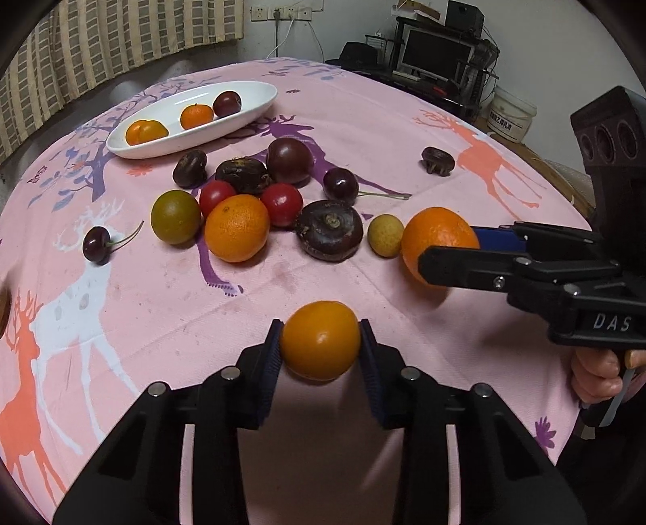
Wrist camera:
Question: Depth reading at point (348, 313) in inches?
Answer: 4.2

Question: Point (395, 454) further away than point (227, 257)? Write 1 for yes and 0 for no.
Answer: 0

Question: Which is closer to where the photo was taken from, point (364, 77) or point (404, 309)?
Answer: point (404, 309)

